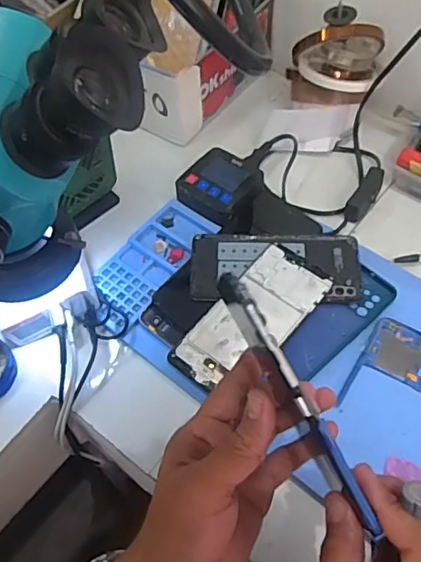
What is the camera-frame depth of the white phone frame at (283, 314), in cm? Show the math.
Edges: (302, 266), (195, 381)
Actual size across the view ≈ 13.8 cm
Apparent size = √((302 − 195)² + (381 − 266)²) = 157 px
Focal length ≈ 550 px
Distance = focal length × actual size / apparent size = 550 × 13.8 / 157 = 48.3 cm
